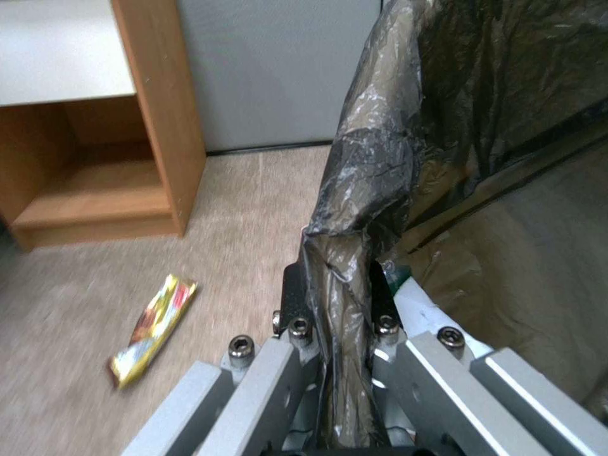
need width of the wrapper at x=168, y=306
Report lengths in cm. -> roughly 5.4 cm
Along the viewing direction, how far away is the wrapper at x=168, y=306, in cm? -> Estimated at 53.6 cm.
